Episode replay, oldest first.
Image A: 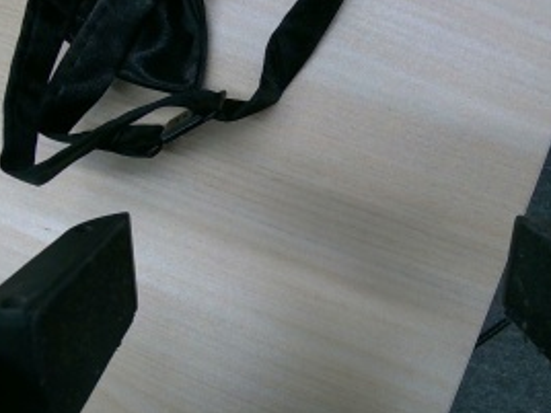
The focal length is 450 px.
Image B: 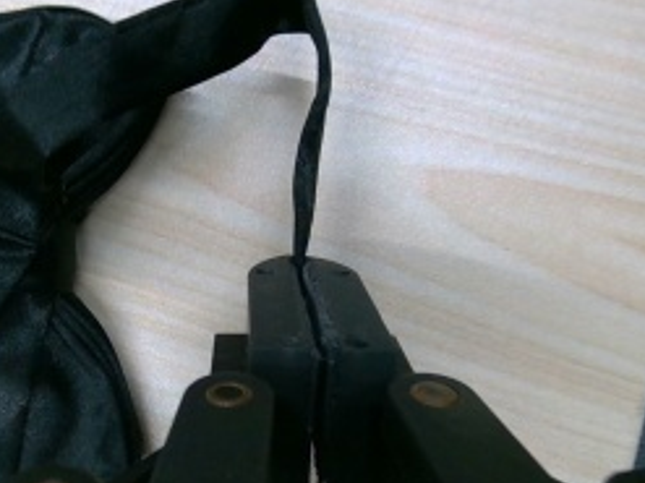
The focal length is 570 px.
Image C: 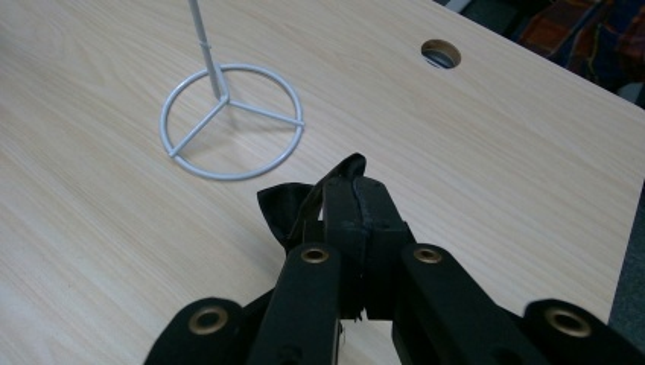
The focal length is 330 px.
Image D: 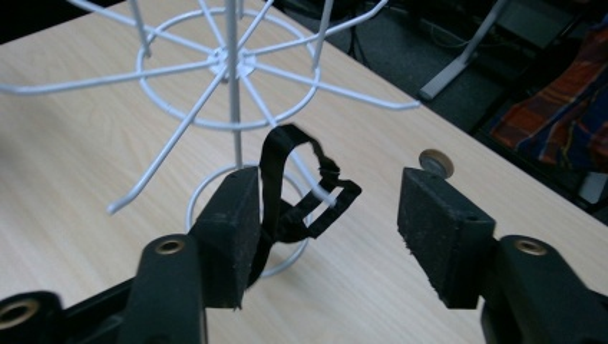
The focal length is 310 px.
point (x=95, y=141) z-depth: 15 inches
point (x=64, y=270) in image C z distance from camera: 10 inches
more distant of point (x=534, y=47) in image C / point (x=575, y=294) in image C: point (x=534, y=47) in image C
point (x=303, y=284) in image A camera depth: 6 inches
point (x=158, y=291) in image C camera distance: 10 inches
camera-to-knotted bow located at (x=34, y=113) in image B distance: 3 inches
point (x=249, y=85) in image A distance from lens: 6 inches
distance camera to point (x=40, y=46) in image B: 4 inches
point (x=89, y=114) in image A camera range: 6 inches
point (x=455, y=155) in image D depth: 17 inches
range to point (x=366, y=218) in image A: 6 inches
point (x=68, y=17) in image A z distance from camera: 5 inches
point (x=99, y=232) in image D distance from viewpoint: 12 inches
